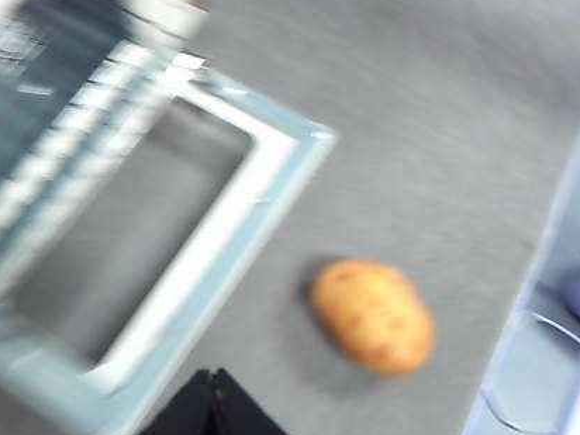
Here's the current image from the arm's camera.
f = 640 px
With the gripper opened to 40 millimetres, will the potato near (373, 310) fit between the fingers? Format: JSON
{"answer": false}
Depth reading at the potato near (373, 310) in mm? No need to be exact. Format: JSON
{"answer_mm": 433}
